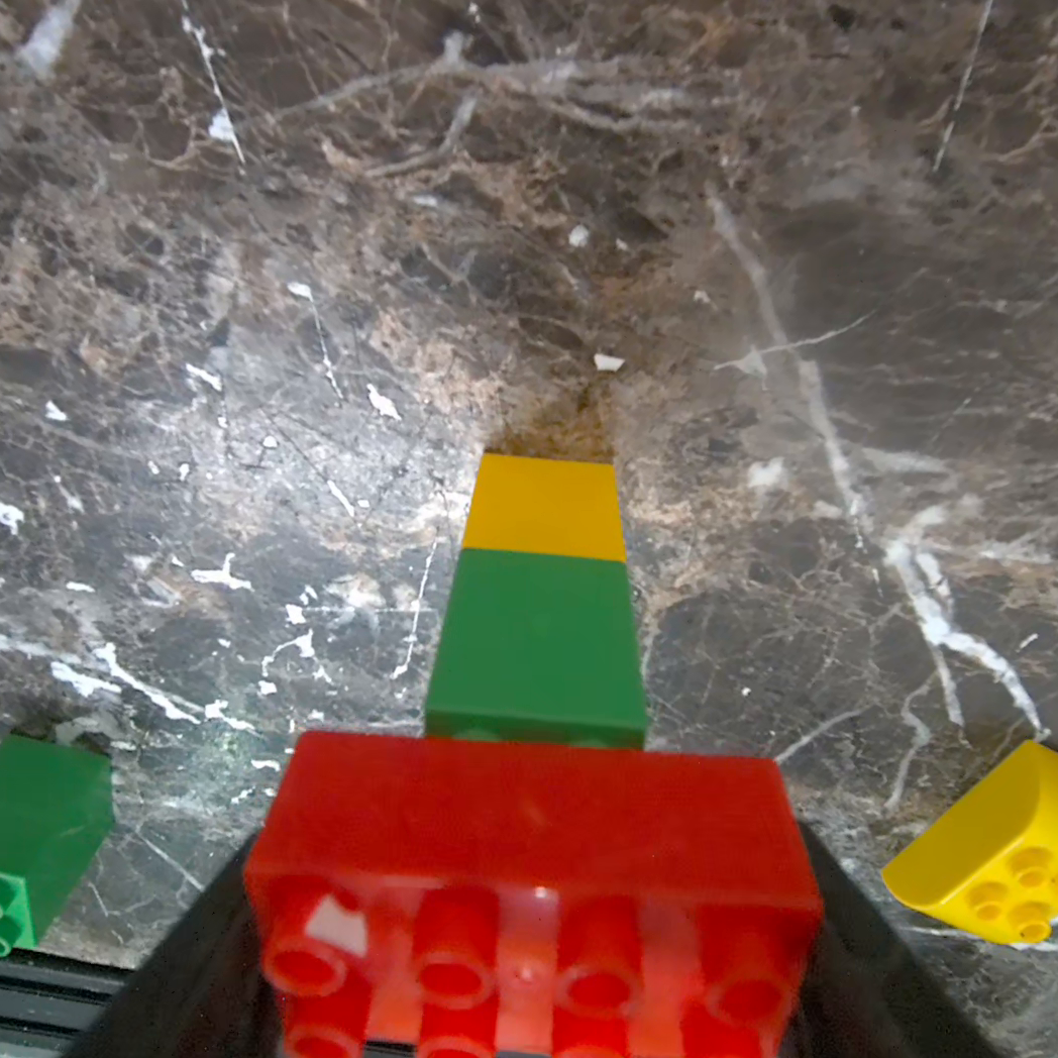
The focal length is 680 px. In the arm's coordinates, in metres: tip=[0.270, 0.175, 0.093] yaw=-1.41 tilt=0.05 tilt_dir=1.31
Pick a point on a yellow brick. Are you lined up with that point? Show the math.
Yellow brick: at (544, 507)
Going straight down, the gripper lands at: (533, 862)
Gap right in the picture ≈ -0.001 m
Gap up in the picture ≈ 0.020 m
Picture right, in the arm's axes = (cos(yaw), sin(yaw)) = (cos(-1.41), sin(-1.41)) = (0.160, -0.987)
Picture up, in the arm's axes = (-sin(yaw), cos(yaw)) = (0.987, 0.160)
Move = gap right · picture right + gap up · picture up = -0.001 · (0.160, -0.987) + 0.020 · (0.987, 0.160) = (0.020, 0.004) m
Goal = tip + move = (0.270, 0.175) + (0.020, 0.004) = (0.290, 0.179) m
Distance to move = √(0.020² + 0.004²) = 0.02040 m
Lined up (within 0.02 m)? 0.02040 ≥ 0.02, so no
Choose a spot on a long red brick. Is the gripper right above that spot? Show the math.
Long red brick: at (533, 848)
Going straight down, the gripper lands at: (533, 862)
Gap right in the picture ≈ 0.001 m
Gap up in the picture ≈ 0.019 m
Picture right, in the arm's axes = (cos(yaw), sin(yaw)) = (cos(-1.41), sin(-1.41)) = (0.160, -0.987)
Picture up, in the arm's axes = (-sin(yaw), cos(yaw)) = (0.987, 0.160)
Move = gap right · picture right + gap up · picture up = 0.001 · (0.160, -0.987) + 0.019 · (0.987, 0.160) = (0.019, 0.002) m
Goal = tip + move = (0.270, 0.175) + (0.019, 0.002) = (0.289, 0.177) m
Distance to move = √(0.019² + 0.002²) = 0.019 m
Lined up (within 0.02 m)? 0.019 < 0.02, so yes
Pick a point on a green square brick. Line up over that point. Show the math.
Green square brick: at (10, 837)
Going straight down, the gripper lands at: (533, 862)
Gap right in the picture ≈ -0.146 m
Gap up in the picture ≈ -0.079 m, after correcting for the viewing angle (in raw pixels, the point is above the landing spot)
Picture right, in the arm's axes = (cos(yaw), sin(yaw)) = (cos(-1.41), sin(-1.41)) = (0.160, -0.987)
Picture up, in the arm's axes = (-sin(yaw), cos(yaw)) = (0.987, 0.160)
Move = gap right · picture right + gap up · picture up = -0.146 · (0.160, -0.987) + (-0.079) · (0.987, 0.160) = (-0.101, 0.131) m
Goal = tip + move = (0.270, 0.175) + (-0.101, 0.131) = (0.169, 0.306) m
Distance to move = √((-0.101)² + 0.131²) = 0.165 m
Lined up before the move (within 0.02 m)? 0.165 ≥ 0.02, so no
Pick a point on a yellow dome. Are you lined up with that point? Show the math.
Yellow dome: at (1015, 854)
Going straight down, the gripper lands at: (533, 862)
Gap right in the picture ≈ 0.129 m
Gap up in the picture ≈ -0.080 m
Picture right, in the arm's axes = (cos(yaw), sin(yaw)) = (cos(-1.41), sin(-1.41)) = (0.160, -0.987)
Picture up, in the arm's axes = (-sin(yaw), cos(yaw)) = (0.987, 0.160)
Move = gap right · picture right + gap up · picture up = 0.129 · (0.160, -0.987) + (-0.080) · (0.987, 0.160) = (-0.058, -0.140) m
Goal = tip + move = (0.270, 0.175) + (-0.058, -0.140) = (0.212, 0.035) m
Distance to move = √((-0.058)² + (-0.140)²) = 0.152 m
Lined up (within 0.02 m)? 0.152 ≥ 0.02, so no
